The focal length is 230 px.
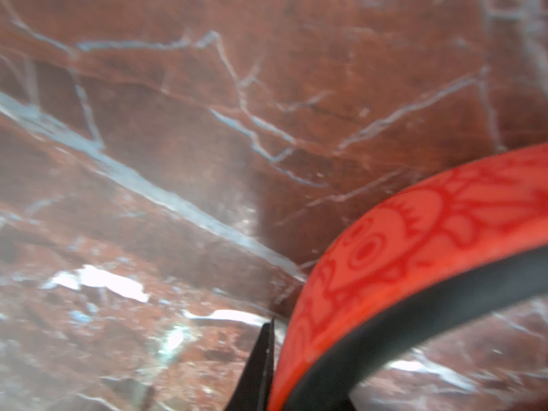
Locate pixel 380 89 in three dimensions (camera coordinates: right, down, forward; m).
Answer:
(0.026, -0.027, 0.056)

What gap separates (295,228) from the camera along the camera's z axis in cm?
7.7

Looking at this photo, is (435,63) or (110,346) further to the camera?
(110,346)

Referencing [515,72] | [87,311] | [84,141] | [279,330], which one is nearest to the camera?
[515,72]

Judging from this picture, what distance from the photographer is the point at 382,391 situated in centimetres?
10.4

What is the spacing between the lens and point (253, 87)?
0.202 feet

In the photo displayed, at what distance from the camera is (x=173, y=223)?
0.086 m

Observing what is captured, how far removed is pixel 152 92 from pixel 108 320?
110 mm

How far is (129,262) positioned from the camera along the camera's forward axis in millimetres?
99

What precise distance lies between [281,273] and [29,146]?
9.6 centimetres

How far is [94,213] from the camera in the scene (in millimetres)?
91

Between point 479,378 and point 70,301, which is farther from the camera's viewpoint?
point 70,301

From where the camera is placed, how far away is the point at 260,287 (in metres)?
0.091

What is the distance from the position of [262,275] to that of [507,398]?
0.114 metres

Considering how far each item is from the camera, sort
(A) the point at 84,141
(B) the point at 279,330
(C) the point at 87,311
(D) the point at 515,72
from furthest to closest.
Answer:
(C) the point at 87,311, (B) the point at 279,330, (A) the point at 84,141, (D) the point at 515,72

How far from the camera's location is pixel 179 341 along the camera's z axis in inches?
4.58

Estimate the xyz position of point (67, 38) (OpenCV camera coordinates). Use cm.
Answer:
(-5.6, -4.3, 6.6)

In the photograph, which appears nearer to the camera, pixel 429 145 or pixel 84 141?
pixel 429 145

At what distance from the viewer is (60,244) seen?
102mm

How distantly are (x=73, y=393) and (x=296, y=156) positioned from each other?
0.218 m

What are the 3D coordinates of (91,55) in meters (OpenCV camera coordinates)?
(-0.050, -0.039, 0.067)

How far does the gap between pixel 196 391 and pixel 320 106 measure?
15.5cm
